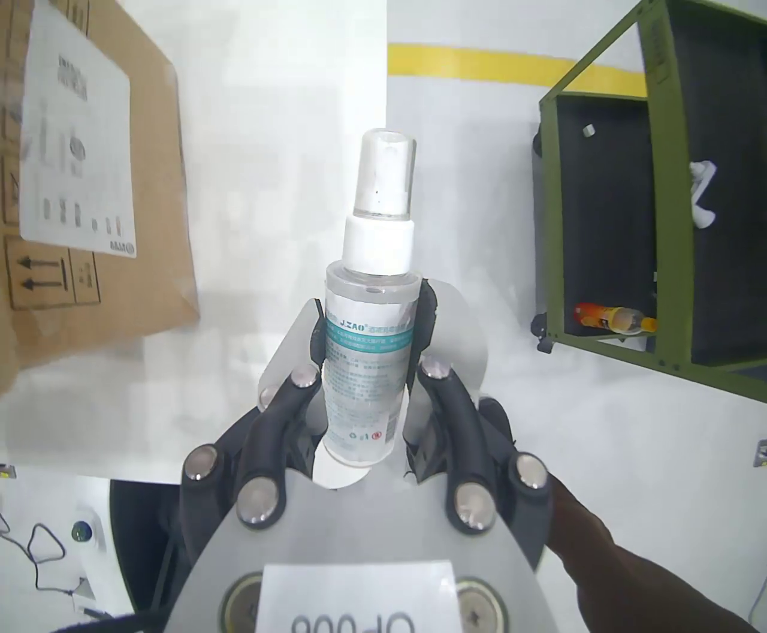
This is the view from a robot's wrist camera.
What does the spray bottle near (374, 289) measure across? 34 mm.
